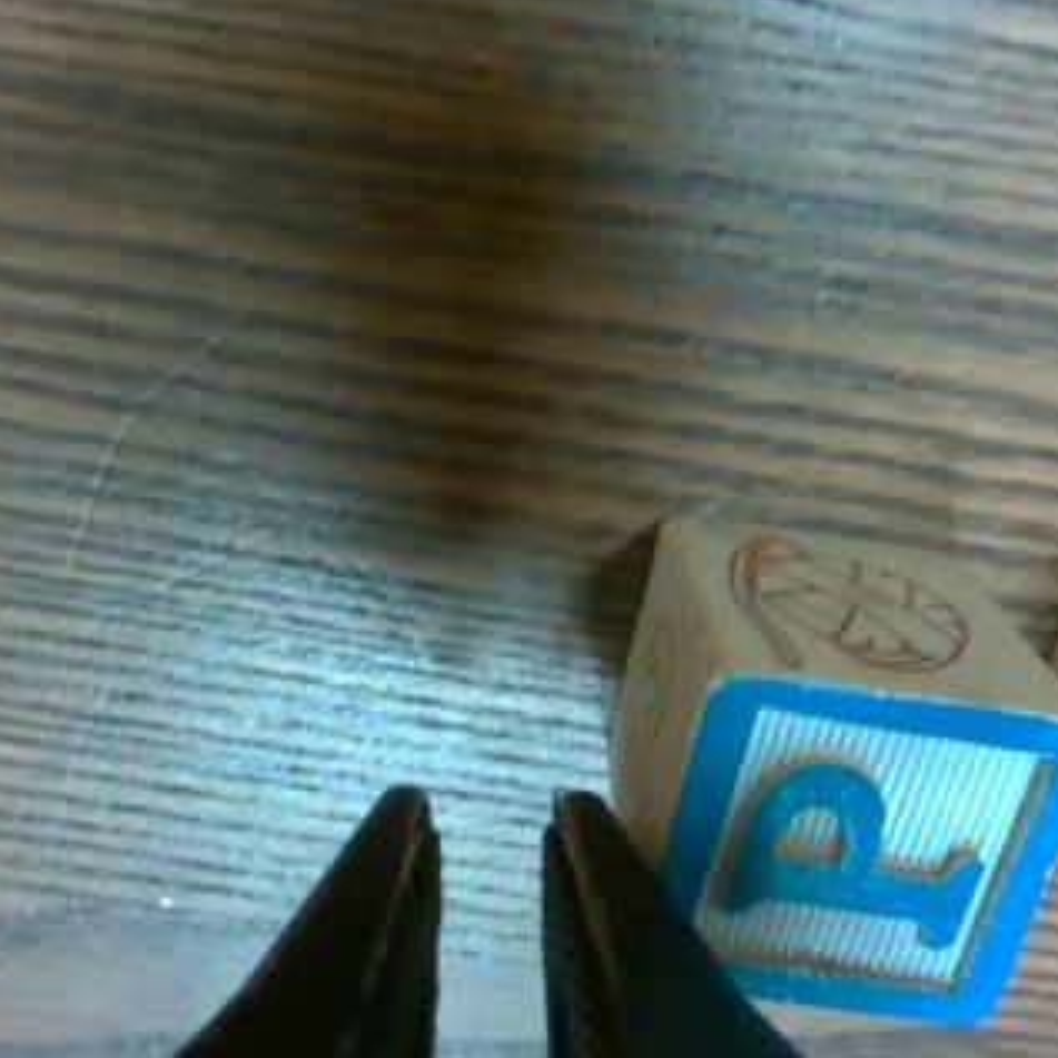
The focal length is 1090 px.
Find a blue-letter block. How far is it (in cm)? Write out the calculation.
Pixel: (876, 806)
Edges: (675, 820), (1045, 877)
Size in pixels = sqrt((1045 - 675)^2 + (877 - 820)^2) = 374 px
True size ≈ 2.9 cm
Distance from the camera = focal length * true size / size in pixels = 1090 * 2.9 / 374 = 8.5 cm
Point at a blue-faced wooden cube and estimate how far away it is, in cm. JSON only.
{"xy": [852, 739], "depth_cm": 7.8}
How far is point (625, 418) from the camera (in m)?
0.103
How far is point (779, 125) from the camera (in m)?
0.093
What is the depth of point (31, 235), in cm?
9.9
